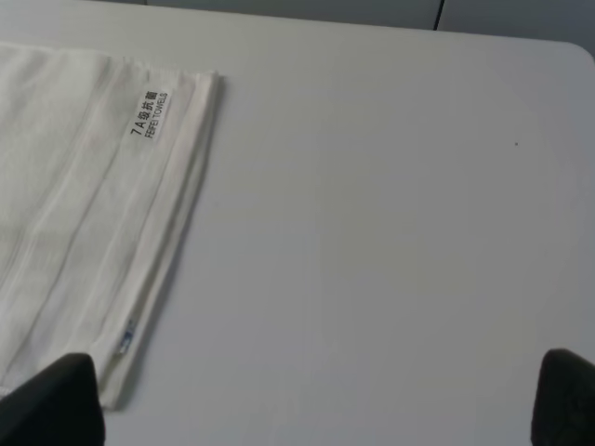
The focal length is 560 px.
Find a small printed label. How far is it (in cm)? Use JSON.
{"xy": [145, 124], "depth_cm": 52.2}
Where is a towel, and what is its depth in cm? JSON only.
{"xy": [104, 134], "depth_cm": 51.3}
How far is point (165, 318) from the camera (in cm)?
42.5
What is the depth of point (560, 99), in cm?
57.0
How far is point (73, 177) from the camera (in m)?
0.486
